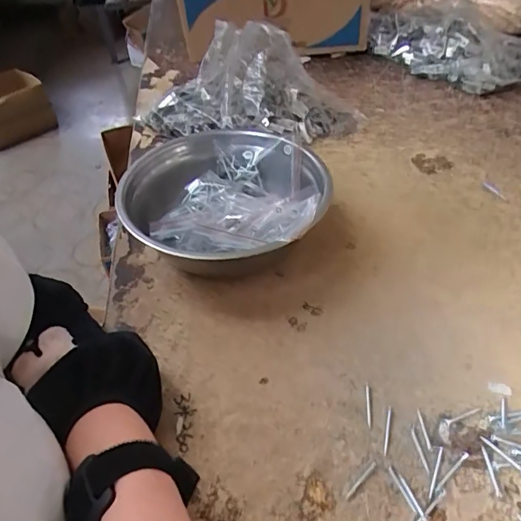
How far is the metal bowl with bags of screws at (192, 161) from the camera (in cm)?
48.1
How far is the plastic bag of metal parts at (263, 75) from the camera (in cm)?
62.0
